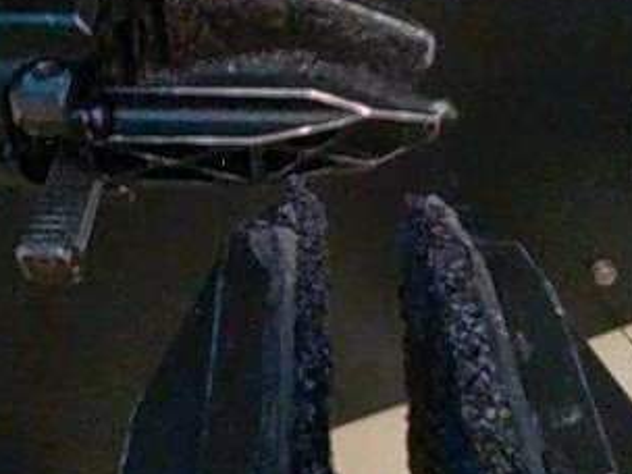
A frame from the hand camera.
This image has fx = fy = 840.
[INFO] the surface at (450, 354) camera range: 8.1 centimeters
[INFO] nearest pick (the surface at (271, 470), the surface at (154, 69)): The surface at (271, 470)
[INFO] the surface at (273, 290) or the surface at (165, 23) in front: The surface at (273, 290)
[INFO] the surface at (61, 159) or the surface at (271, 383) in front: The surface at (271, 383)
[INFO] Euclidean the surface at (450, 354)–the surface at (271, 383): 1.7 centimeters
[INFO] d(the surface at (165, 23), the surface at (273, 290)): 11.8 centimeters
